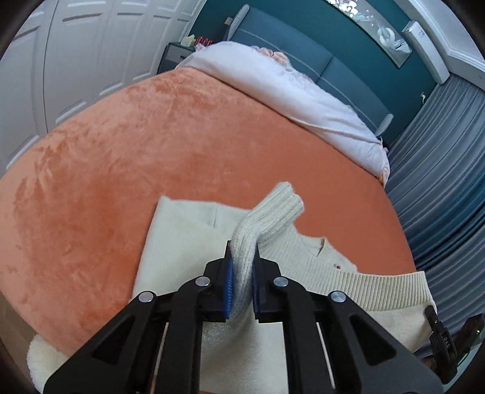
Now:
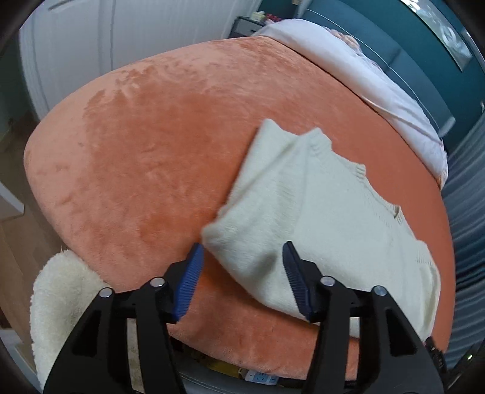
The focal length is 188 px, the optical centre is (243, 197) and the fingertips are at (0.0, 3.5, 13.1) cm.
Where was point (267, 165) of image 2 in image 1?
[163, 250]
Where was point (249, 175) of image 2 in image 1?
[148, 263]
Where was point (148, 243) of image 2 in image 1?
[88, 331]
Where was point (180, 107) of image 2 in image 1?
[87, 195]
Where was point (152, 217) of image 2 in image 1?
[84, 312]
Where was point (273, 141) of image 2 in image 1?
[167, 222]
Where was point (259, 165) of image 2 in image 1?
[154, 252]
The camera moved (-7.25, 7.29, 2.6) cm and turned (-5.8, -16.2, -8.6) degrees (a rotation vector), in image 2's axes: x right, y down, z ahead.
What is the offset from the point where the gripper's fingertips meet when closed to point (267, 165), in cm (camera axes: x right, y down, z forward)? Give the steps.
Match in image 1: (163, 250)
Lens distortion: too large to triangulate
Depth by eye ≈ 19.4 cm
Right of the camera = (x - centre x) · depth / focal length = (267 - 243) · 19.4 / 188 = 2.5 cm
Down from the camera = (y - centre y) · depth / focal length = (165 - 197) · 19.4 / 188 = -3.3 cm
From the fingertips = (right, down, depth) - fingertips = (2.5, -3.3, 19.4) - (0.0, 3.5, 13.1) = (2.5, -6.8, 6.3) cm
Is that point where the fingertips would close? no
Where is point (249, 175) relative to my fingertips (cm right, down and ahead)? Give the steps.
Match in image 1: (148, 263)
Lens distortion: too large to triangulate
Depth by eye ≈ 18.6 cm
Right of the camera = (x - centre x) · depth / focal length = (249 - 243) · 18.6 / 188 = 0.6 cm
Down from the camera = (y - centre y) · depth / focal length = (175 - 197) · 18.6 / 188 = -2.2 cm
From the fingertips = (right, down, depth) - fingertips = (0.6, -2.2, 18.6) - (0.0, 3.5, 13.1) = (0.6, -5.7, 5.5) cm
Is that point where the fingertips would close? no
